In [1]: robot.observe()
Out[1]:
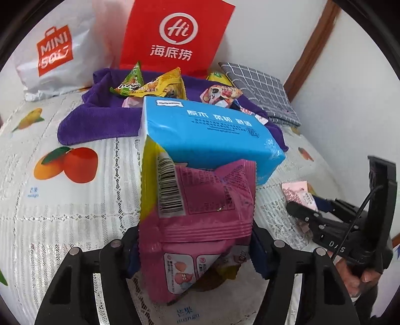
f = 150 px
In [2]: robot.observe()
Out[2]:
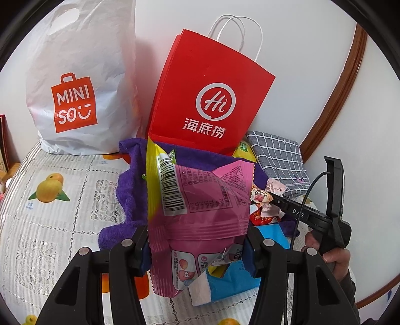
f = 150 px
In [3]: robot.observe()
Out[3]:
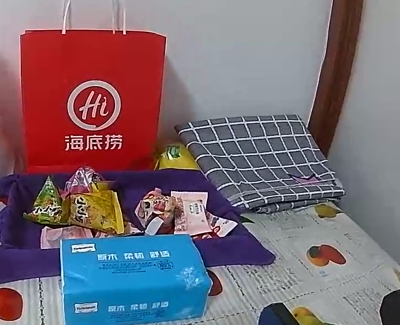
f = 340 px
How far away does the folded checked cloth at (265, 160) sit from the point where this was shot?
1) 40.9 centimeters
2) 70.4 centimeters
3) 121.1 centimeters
2

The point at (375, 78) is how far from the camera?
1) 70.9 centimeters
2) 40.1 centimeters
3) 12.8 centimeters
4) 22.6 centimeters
1

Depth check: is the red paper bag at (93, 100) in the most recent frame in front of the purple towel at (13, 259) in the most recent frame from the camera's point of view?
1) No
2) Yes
1

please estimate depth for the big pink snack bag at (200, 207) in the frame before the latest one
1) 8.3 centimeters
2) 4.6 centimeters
1

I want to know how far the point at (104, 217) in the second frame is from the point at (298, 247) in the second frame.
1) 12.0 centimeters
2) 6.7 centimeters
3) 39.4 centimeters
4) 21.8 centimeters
3

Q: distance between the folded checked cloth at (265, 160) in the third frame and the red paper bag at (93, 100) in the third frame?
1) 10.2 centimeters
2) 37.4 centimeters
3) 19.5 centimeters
2

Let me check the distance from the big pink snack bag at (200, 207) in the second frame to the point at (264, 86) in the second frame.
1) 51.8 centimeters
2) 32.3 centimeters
2

